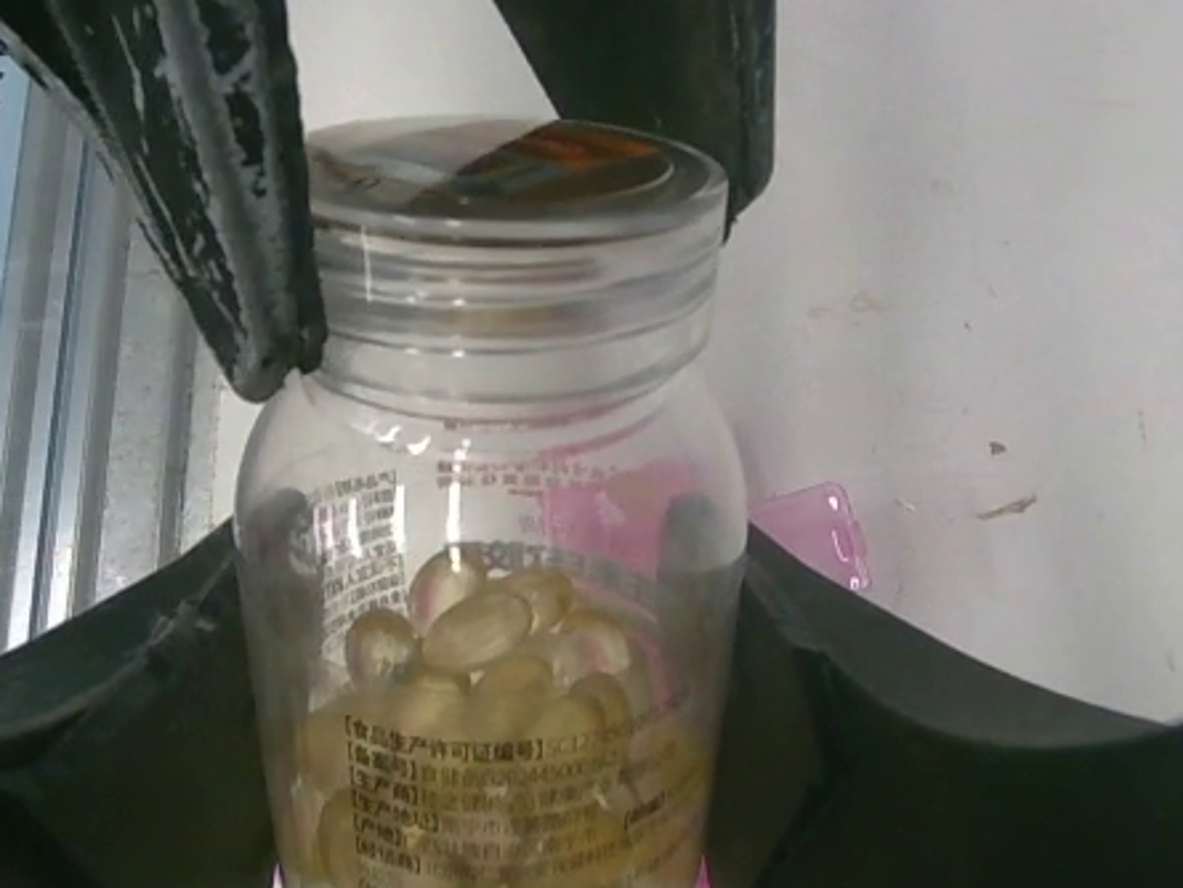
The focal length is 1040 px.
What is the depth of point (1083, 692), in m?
0.257
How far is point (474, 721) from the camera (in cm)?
8.7
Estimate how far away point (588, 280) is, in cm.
7.8
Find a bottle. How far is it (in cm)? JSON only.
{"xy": [490, 509], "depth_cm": 8.4}
